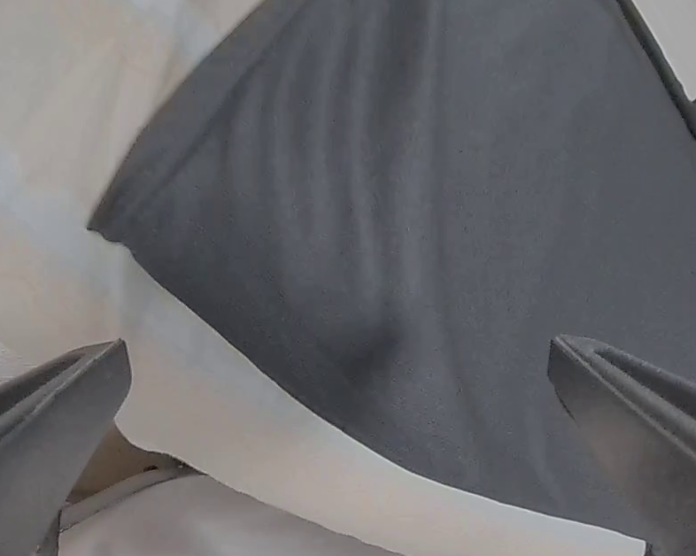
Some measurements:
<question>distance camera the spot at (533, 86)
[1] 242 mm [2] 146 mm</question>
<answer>[1] 242 mm</answer>
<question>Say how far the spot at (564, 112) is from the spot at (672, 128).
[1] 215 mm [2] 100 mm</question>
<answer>[1] 215 mm</answer>
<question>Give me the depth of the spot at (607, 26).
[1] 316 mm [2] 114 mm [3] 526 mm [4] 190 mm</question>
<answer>[1] 316 mm</answer>
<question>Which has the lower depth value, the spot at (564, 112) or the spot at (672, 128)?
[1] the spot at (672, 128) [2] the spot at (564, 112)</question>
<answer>[2] the spot at (564, 112)</answer>
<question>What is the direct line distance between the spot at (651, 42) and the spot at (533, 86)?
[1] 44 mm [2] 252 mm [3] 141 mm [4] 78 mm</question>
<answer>[2] 252 mm</answer>
